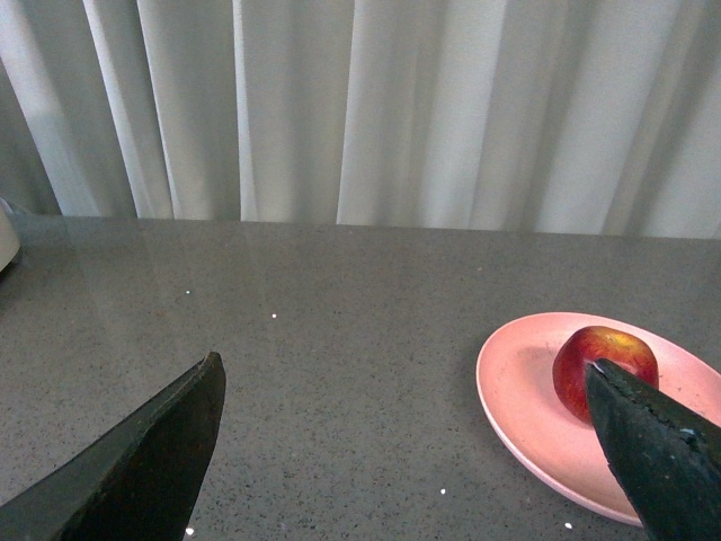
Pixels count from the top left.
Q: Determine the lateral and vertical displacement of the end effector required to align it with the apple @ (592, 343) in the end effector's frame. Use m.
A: right 0.180m / down 0.158m
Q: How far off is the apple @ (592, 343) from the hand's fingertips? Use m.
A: 0.318m
